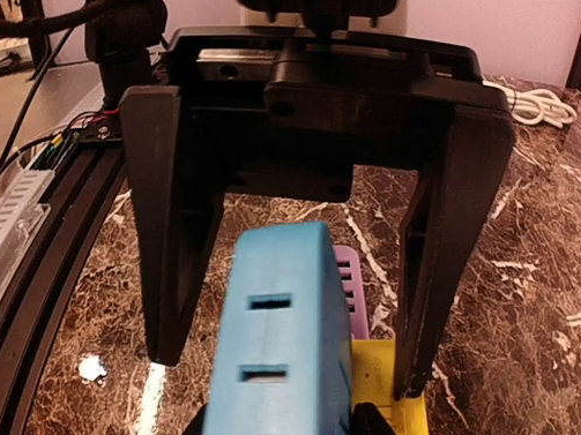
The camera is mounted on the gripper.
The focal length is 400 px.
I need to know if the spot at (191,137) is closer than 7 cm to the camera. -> no
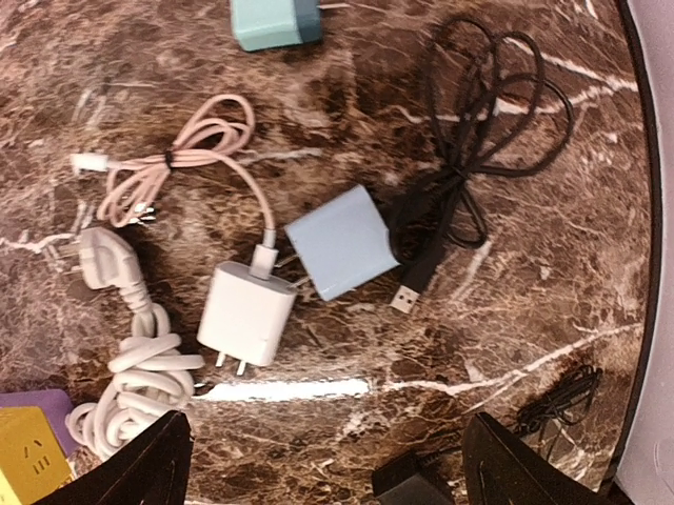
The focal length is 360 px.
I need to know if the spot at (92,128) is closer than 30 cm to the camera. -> yes
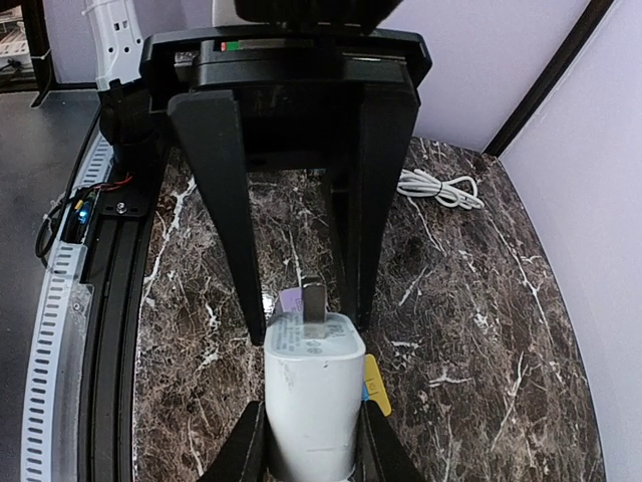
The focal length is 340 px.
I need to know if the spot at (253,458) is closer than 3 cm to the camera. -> no
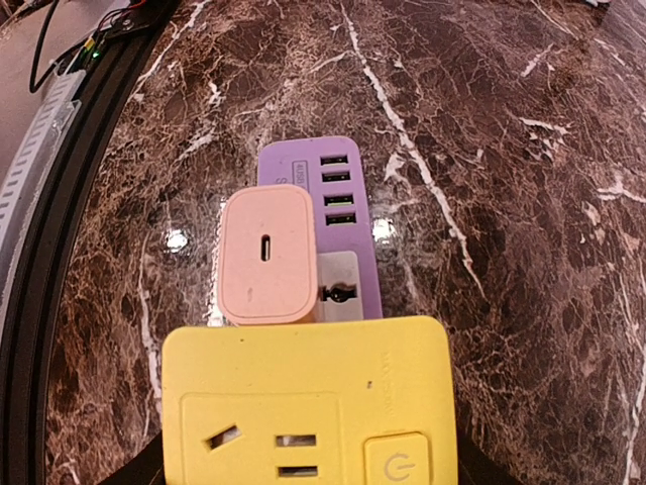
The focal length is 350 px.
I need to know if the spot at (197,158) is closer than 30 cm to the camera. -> yes
